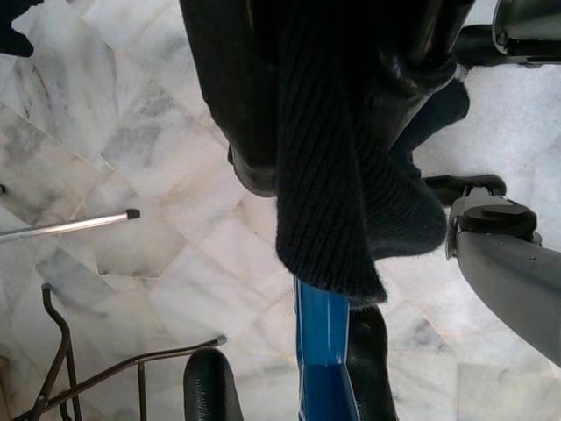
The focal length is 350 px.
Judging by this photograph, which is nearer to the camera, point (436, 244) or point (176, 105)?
point (436, 244)

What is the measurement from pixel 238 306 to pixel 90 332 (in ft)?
1.72

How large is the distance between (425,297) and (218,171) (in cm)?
56.8

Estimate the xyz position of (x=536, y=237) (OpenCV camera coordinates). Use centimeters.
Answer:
(27.4, 2.1, 37.3)

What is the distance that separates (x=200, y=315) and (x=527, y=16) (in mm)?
924

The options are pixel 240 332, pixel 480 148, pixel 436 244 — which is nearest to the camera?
pixel 436 244

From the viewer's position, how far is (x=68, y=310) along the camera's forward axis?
108.0 centimetres

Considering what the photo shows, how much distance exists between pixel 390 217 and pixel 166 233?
0.91 meters

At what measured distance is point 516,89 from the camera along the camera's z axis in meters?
0.65

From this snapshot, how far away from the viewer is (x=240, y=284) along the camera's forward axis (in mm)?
920

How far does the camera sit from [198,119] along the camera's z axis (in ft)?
2.65

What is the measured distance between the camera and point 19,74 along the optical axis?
2.877ft

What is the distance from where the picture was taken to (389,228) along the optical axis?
7.8 cm

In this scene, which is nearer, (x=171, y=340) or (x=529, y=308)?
(x=529, y=308)

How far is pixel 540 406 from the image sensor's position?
83.9cm

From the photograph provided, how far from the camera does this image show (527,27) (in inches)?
13.52

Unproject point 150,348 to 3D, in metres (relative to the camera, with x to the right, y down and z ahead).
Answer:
(-0.401, 0.400, 1.056)

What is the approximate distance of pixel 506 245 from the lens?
1.080 feet

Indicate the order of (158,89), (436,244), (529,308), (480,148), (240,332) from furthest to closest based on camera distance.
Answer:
(240,332) → (158,89) → (480,148) → (529,308) → (436,244)

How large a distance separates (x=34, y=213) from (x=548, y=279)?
3.866 feet

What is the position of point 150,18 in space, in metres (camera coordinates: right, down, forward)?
(-0.292, -0.441, 0.765)

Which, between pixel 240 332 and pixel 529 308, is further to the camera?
pixel 240 332

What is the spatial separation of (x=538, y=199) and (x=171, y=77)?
825 millimetres
